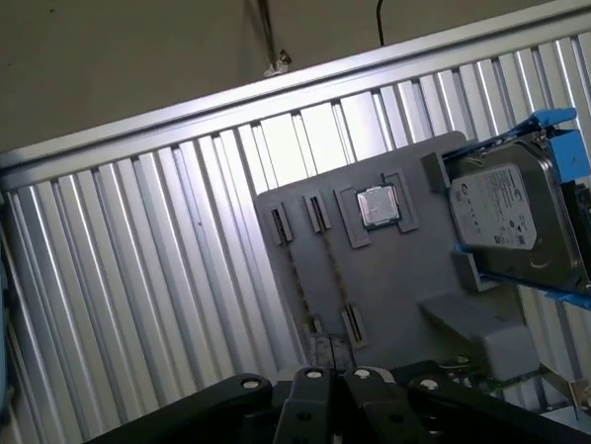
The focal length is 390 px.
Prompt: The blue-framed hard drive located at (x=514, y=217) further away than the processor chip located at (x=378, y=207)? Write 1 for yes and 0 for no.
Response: 0

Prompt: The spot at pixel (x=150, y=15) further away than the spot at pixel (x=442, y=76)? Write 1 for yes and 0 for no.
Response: 1

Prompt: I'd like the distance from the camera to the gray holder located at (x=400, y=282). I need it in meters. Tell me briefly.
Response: Around 0.363 metres.

